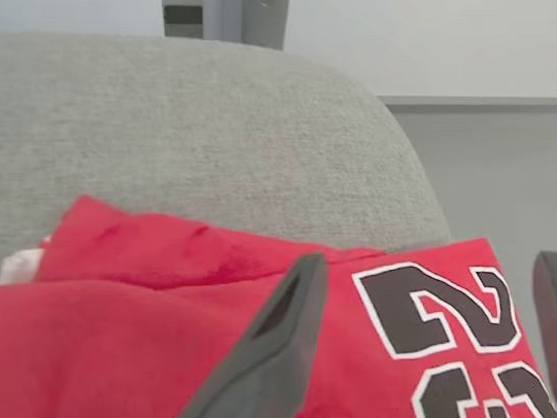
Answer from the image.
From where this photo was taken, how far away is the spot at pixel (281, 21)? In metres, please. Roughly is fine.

Estimated at 0.56 m.

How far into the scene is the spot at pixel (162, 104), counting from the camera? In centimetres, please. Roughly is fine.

Looks like 31 cm.

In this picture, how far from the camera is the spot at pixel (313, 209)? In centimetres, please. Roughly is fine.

About 29 cm.

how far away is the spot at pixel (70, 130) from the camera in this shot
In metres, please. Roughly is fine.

Its depth is about 0.29 m.

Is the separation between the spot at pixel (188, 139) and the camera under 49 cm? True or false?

True

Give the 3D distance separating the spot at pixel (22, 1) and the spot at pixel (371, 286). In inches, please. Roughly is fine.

Somewhere around 14 in.

